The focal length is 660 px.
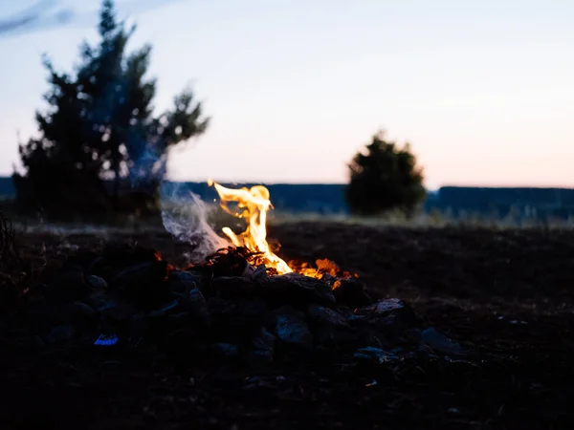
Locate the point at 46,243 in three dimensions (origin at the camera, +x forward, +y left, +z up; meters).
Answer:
(10.70, 3.92, -0.46)

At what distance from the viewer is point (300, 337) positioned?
597 centimetres

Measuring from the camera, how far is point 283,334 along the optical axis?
6.00m

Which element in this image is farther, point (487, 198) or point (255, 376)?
point (487, 198)

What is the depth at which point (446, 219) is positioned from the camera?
18000mm

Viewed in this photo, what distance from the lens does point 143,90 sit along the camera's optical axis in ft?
72.4

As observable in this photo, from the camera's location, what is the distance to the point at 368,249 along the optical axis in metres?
13.2

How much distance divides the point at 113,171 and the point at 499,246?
13109mm

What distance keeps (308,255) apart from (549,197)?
2736cm

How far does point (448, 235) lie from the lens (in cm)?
1440

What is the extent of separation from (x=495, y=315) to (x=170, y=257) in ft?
18.8

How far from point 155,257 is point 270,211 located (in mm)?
12858

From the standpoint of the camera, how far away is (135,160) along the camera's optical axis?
22.6m

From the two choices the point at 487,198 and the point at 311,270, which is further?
the point at 487,198

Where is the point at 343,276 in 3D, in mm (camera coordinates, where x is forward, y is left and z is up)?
(8133, -705, -764)

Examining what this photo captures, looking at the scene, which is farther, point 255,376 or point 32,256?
point 32,256

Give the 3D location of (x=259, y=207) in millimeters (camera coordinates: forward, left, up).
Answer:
(7953, 330, 87)

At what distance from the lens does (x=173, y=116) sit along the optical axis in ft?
73.4

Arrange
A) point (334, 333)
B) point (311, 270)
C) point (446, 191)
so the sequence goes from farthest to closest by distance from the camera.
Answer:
point (446, 191) > point (311, 270) > point (334, 333)

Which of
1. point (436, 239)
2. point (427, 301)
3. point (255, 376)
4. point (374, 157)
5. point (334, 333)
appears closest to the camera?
point (255, 376)

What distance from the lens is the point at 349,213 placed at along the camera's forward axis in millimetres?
24281

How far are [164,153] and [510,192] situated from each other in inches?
931

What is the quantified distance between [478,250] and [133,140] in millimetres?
12653
